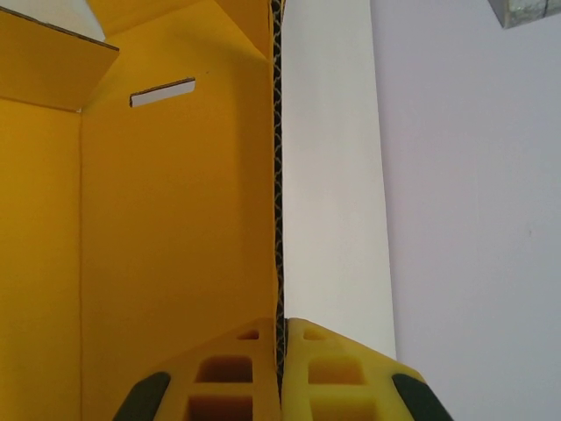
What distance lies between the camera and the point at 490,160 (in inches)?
16.34

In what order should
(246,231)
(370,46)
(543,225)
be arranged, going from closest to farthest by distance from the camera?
1. (246,231)
2. (543,225)
3. (370,46)

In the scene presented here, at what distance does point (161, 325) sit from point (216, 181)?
0.060 m

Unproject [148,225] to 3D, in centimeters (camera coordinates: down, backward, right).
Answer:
(0.6, -13.5, -5.3)

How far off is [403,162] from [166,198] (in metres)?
0.418

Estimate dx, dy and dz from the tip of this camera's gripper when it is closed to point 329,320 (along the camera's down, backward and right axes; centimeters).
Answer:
(7.8, -25.7, 4.7)

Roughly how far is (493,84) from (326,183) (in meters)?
0.242

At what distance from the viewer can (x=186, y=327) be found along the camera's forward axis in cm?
12.7

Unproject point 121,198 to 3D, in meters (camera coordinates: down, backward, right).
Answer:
(-0.005, -0.140, -0.066)

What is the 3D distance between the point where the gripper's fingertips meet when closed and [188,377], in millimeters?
36

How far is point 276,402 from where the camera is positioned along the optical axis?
0.057m

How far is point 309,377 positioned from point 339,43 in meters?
0.392

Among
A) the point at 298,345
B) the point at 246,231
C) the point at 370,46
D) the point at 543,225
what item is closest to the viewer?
the point at 298,345

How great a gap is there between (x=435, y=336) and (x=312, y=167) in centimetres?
33.9

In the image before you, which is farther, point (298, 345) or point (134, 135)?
point (134, 135)

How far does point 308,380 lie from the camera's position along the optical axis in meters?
0.063

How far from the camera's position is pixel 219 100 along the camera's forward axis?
12.6cm

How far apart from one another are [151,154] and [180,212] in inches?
1.08

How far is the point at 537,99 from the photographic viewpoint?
37.8 centimetres

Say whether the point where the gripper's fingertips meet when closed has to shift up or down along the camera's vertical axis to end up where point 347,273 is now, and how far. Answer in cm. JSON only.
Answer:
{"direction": "down", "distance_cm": 3.6}

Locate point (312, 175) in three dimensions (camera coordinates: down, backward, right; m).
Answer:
(-0.033, -0.330, 0.029)

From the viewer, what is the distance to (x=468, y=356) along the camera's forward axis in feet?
1.541

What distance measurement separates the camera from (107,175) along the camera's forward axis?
0.144m

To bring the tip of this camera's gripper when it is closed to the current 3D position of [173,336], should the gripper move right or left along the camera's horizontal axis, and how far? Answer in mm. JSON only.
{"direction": "left", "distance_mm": 42}

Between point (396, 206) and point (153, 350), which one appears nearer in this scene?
point (153, 350)

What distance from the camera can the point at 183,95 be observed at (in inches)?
5.18

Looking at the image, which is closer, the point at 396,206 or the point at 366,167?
the point at 366,167
